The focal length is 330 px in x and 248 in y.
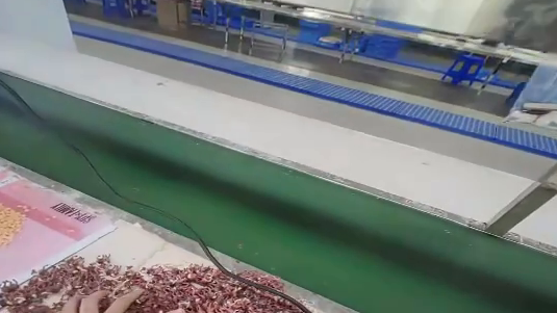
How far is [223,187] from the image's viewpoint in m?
0.741

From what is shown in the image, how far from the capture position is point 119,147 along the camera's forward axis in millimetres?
846

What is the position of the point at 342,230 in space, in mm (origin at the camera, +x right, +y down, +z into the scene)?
(133, 203, 658)

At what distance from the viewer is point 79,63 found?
4.955 feet

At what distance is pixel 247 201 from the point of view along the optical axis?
2.317 ft

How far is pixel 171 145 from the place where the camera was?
889 mm

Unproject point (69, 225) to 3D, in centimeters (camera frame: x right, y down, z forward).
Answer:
(-37.4, 16.0, 55.5)

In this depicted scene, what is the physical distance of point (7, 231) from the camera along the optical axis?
52.1 cm

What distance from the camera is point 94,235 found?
1.757ft

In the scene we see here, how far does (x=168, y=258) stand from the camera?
504 mm

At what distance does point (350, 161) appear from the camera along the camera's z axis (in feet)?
3.237

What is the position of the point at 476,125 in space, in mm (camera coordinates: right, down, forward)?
(2269, -408, 4142)

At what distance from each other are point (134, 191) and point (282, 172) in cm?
36.0

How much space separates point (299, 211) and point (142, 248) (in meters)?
0.330
